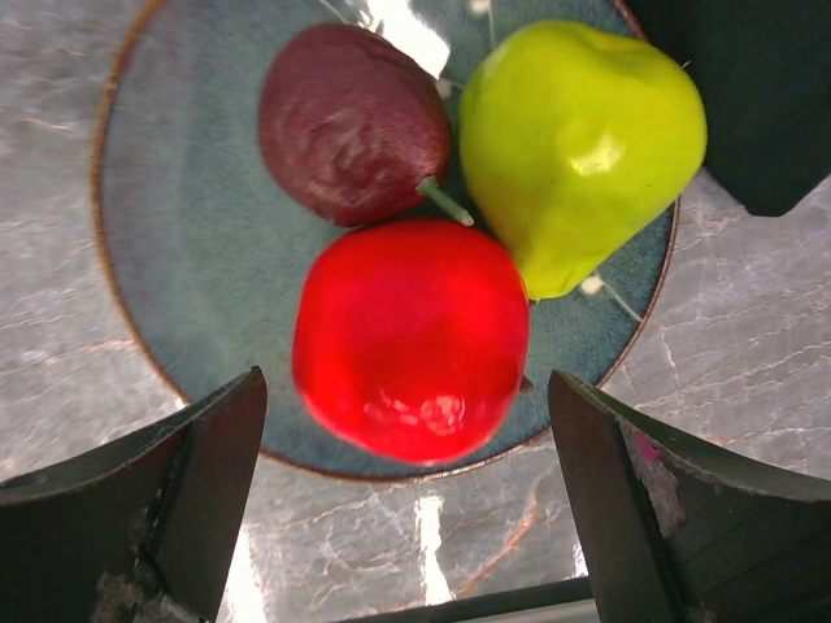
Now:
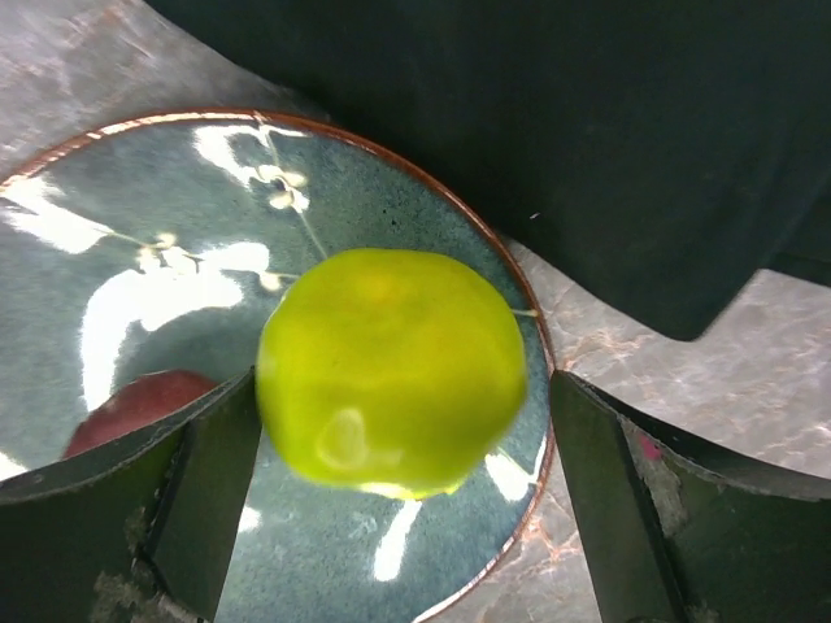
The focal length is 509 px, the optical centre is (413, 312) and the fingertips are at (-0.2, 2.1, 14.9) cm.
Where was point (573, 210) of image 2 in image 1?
[718, 63]
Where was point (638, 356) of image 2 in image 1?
[720, 236]
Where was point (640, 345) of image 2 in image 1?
[724, 227]
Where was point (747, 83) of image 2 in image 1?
out of view
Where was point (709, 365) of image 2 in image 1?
[775, 257]
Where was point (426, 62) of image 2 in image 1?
out of view
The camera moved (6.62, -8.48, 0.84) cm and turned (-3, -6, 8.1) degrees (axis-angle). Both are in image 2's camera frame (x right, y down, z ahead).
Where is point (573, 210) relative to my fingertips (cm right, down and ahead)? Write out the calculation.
Match in image 1: (718, 63)
Lens distortion: small
Without the rotation = (718, 63) rotated by (3, 6, -8.1) degrees = (761, -39)
Parallax in y = -39 - 210 = -249 px
Pixels from centre = -39 - 312 = -351 px
Depth = (focal length * move down - pixels from centre * move ahead) / parallax = (509 * (-8.48) - (-351) * 0.84) / (-249) = (-4316.32 - (-294.84)) / (-249) = -4021.48 / (-249) = 16.2 cm
Right of the camera = (x - centre x) * depth / focal length = (573 - 413) * 16.2 / 509 = 5.1 cm
Down from the camera = (y - centre y) * depth / focal length = (210 - 312) * 16.2 / 509 = -3.2 cm
From the fingertips = (right, down, depth) - fingertips = (5.1, -3.2, 16.2) - (-0.2, 2.1, 14.9) = (5.3, -5.3, 1.3) cm
Would closing now pinch that exact spot? no
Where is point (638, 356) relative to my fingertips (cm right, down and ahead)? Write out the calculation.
Match in image 1: (720, 236)
Lens distortion: small
Without the rotation = (720, 236) rotated by (3, 6, -8.1) degrees = (785, 152)
Parallax in y = 152 - 356 = -204 px
Pixels from centre = 152 - 312 = -160 px
Depth = (focal length * move down - pixels from centre * move ahead) / parallax = (509 * (-8.48) - (-160) * 0.84) / (-204) = (-4316.32 - (-134.4)) / (-204) = -4181.92 / (-204) = 20.5 cm
Right of the camera = (x - centre x) * depth / focal length = (638 - 413) * 20.5 / 509 = 9.1 cm
Down from the camera = (y - centre y) * depth / focal length = (356 - 312) * 20.5 / 509 = 1.8 cm
From the fingertips = (right, down, depth) - fingertips = (9.1, 1.8, 20.5) - (-0.2, 2.1, 14.9) = (9.3, -0.3, 5.6) cm
Would closing now pinch that exact spot? no
